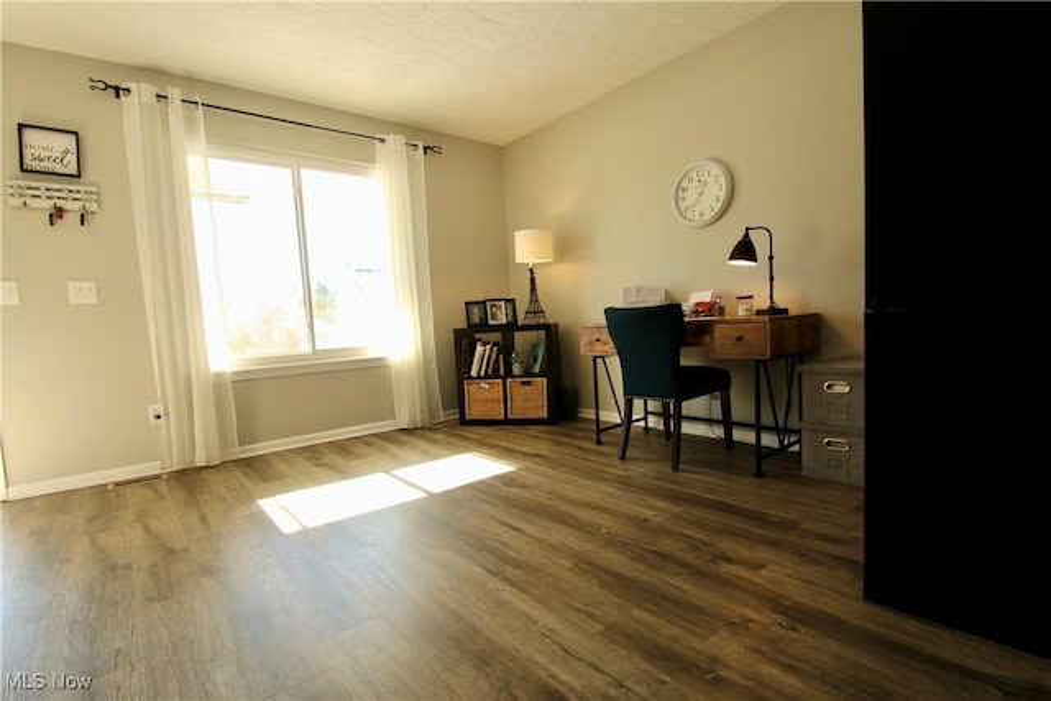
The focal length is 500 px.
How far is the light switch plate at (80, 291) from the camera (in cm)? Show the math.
Endpoints: (67, 292), (98, 292)
Physical size: about 17.6 cm
Size in the image = 98 - 67 = 31 px
Distance = focal length * physical size / size in the image = 500 * 17.6 / 31 = 283.9 cm
